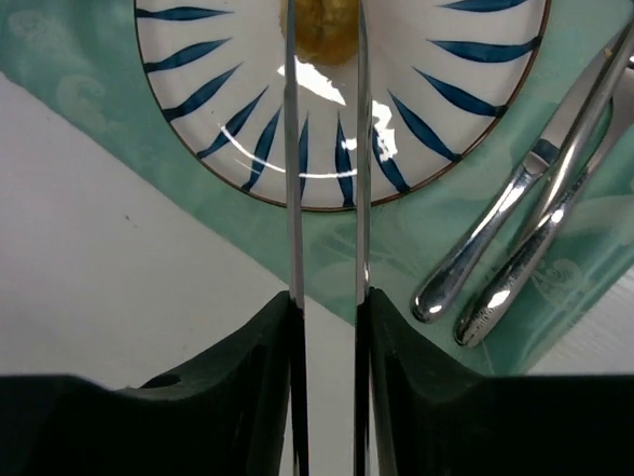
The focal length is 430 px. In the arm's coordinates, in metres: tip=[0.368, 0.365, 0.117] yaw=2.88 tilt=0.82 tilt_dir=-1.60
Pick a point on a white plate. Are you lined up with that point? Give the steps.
White plate: pixel (216, 110)
Going straight down, the gripper lands at: (372, 268)
Error right in the image ≈ -0.082 m
Error up in the image ≈ 0.084 m
Image right, in the arm's axes = (cos(yaw), sin(yaw)) = (cos(2.88), sin(2.88)) = (-0.966, 0.259)
Image up, in the arm's axes = (-sin(yaw), cos(yaw)) = (-0.259, -0.966)
Move = error right × image right + error up × image up = -0.082 × (-0.966, 0.259) + 0.084 × (-0.259, -0.966) = (0.057, -0.102) m
Goal = tip + move = (0.368, 0.365) + (0.057, -0.102) = (0.425, 0.263) m
Length of the move = √(0.057² + (-0.102)²) = 0.117 m
Lined up (within 0.02 m)? 0.117 ≥ 0.02, so no
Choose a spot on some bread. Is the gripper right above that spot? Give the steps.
Bread: pixel (321, 24)
Going straight down, the gripper lands at: (372, 268)
Error right in the image ≈ -0.015 m
Error up in the image ≈ 0.110 m
Image right, in the arm's axes = (cos(yaw), sin(yaw)) = (cos(2.88), sin(2.88)) = (-0.966, 0.259)
Image up, in the arm's axes = (-sin(yaw), cos(yaw)) = (-0.259, -0.966)
Move = error right × image right + error up × image up = -0.015 × (-0.966, 0.259) + 0.110 × (-0.259, -0.966) = (-0.014, -0.110) m
Goal = tip + move = (0.368, 0.365) + (-0.014, -0.110) = (0.354, 0.255) m
Length of the move = √((-0.014)² + (-0.110)²) = 0.111 m
Lined up (within 0.02 m)? 0.111 ≥ 0.02, so no
